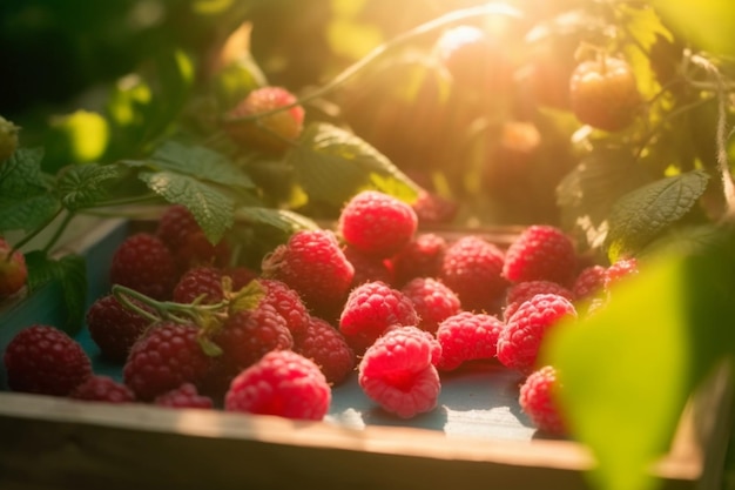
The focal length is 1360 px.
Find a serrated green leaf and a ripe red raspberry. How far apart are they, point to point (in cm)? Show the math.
Serrated green leaf: at (344, 167), depth ~ 41.9 cm
Ripe red raspberry: at (281, 388), depth ~ 30.2 cm
Difference across the image ~ 5.7 cm
Depth difference = 41.9 - 30.2 = 11.7 cm
Total distance = sqrt(difference across the image**2 + depth difference**2) = sqrt(5.7**2 + 11.7**2) = 13.0 cm
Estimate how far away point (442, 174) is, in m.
0.499
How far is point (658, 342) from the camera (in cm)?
22.6
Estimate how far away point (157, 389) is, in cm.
31.7
